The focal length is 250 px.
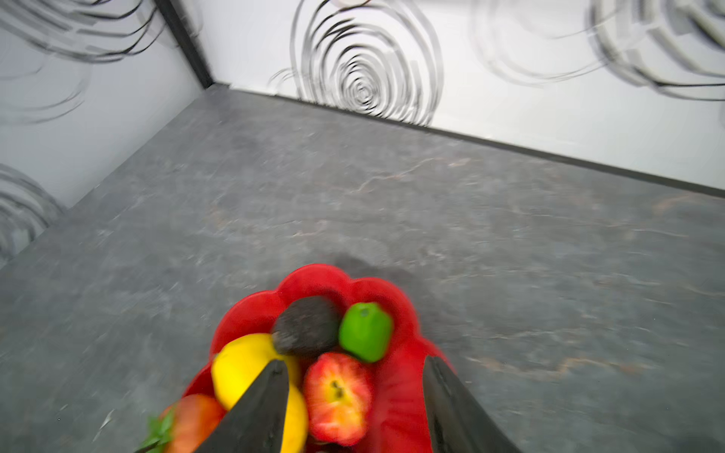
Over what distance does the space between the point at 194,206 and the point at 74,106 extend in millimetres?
306

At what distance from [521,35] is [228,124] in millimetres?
537

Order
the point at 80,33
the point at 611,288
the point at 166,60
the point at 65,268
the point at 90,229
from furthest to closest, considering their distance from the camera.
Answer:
1. the point at 166,60
2. the point at 80,33
3. the point at 90,229
4. the point at 65,268
5. the point at 611,288

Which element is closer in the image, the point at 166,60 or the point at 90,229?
the point at 90,229

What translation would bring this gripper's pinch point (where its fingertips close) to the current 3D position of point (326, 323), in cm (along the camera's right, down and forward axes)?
(-2.7, 4.1, 15.8)

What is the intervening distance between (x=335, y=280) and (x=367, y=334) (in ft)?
0.236

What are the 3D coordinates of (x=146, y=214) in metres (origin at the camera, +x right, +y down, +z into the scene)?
(-0.352, -0.016, 0.430)

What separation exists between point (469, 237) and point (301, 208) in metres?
0.254

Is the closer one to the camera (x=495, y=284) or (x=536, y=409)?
(x=536, y=409)

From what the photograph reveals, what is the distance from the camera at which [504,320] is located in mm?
296

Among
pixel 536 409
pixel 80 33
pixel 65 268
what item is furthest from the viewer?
pixel 80 33

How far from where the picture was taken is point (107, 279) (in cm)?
37.2

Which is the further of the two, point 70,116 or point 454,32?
point 70,116

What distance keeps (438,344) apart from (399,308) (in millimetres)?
68

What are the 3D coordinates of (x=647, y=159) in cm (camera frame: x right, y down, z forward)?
(45.2, -9.4, 39.0)

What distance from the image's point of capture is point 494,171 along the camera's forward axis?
412mm

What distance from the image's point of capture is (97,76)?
1.596ft

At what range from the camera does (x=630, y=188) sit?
37.3 cm

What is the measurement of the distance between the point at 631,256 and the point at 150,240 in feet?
2.231

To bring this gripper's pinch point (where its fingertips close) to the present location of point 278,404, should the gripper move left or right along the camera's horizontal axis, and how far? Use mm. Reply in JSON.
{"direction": "left", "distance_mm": 24}

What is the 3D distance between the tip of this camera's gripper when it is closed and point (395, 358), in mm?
199

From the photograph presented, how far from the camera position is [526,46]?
1.189 feet

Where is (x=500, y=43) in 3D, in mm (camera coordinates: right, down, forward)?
(216, -249, 372)

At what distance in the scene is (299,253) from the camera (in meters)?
0.366

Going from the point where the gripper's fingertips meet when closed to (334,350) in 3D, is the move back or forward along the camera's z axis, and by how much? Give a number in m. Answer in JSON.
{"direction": "forward", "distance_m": 0.162}

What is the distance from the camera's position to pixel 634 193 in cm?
36.8

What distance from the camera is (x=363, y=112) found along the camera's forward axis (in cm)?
55.6
